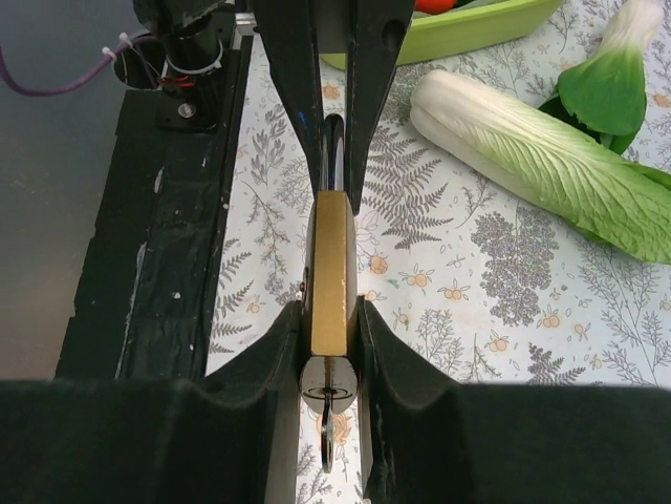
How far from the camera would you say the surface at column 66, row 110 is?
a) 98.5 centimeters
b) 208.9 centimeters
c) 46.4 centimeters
c)
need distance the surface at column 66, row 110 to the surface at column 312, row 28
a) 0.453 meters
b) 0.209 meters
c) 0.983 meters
a)
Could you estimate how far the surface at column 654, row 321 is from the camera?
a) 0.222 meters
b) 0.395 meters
b)
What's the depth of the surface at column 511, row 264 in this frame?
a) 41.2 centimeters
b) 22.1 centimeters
a)
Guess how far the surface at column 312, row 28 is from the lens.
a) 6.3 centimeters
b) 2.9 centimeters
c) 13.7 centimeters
c)
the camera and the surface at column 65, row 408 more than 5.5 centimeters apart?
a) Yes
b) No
b)
